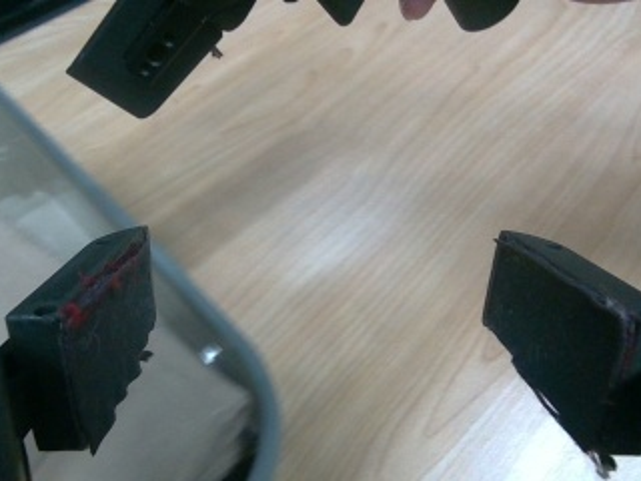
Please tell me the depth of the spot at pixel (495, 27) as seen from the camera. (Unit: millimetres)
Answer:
about 388 mm
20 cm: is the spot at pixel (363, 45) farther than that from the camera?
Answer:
yes
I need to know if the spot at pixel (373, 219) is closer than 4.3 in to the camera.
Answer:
no
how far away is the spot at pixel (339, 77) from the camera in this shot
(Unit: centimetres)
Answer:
about 35.1 cm
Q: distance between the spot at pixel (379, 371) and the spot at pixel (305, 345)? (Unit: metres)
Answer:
about 0.040 m
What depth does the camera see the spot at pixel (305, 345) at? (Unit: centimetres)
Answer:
about 22.9 cm
